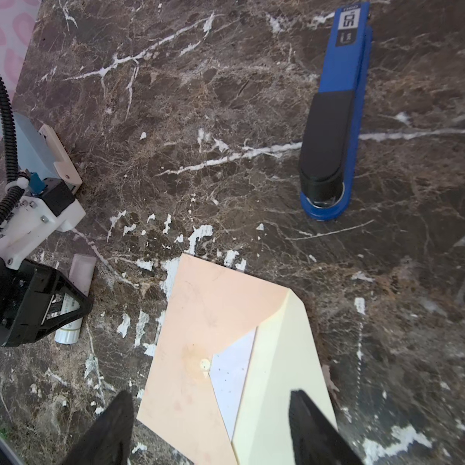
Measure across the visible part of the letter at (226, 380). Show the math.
True size ≈ 3.1 cm
Edge pixels: (210, 377), (244, 384)
Size in the image = √((244 − 210)² + (384 − 377)²) = 35 px
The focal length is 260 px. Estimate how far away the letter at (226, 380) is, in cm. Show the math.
Depth = focal length × true size / size in the image = 260 × 3.1 / 35 = 23.0 cm
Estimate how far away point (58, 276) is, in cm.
25.6
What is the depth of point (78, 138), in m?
0.39
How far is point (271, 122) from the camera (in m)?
0.25
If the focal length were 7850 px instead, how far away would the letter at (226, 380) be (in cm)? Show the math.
Depth = focal length × true size / size in the image = 7850 × 3.1 / 35 = 695.3 cm
